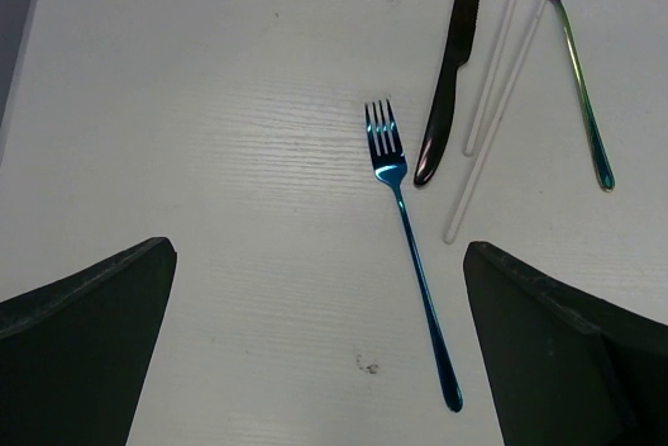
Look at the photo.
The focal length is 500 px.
Is the fingertip distance to the iridescent fork seen at (576, 60) shorter than 22 cm?
No

How far are the gripper fingertips from the black knife seen at (452, 72), in cm?
~25.5 cm

How far are the tips of the gripper jaws from the blue fork seen at (411, 250), in cm?
~20.1 cm

